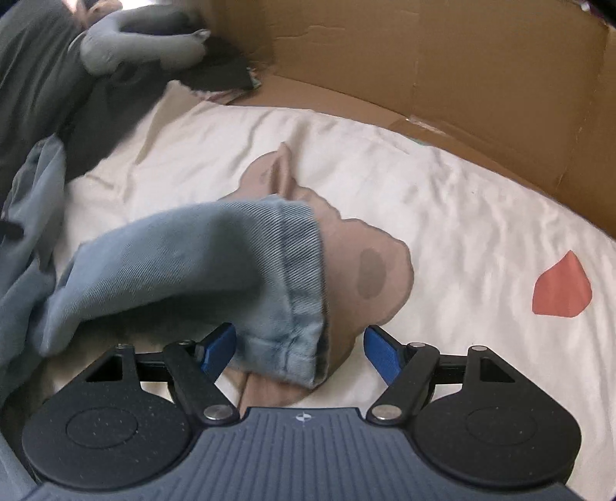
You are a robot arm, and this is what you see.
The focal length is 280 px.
- how far away is the spot at (x=273, y=257) from the camera in this shot
I need it in cm.
- 13.4 centimeters.
- I need to know if the brown cardboard wall at (x=442, y=65) is closer than 50 centimeters to the camera. Return a boolean.
- True
- Is the spot at (x=412, y=268) nearer to the camera than the spot at (x=74, y=247), or the other way round?
- The spot at (x=412, y=268).
- So how far away from us is the spot at (x=210, y=259) in this picture (cm)?
- 13.3 centimeters.
- How far does the camera sit from the spot at (x=87, y=88) (cm)?
- 33.8 centimeters.
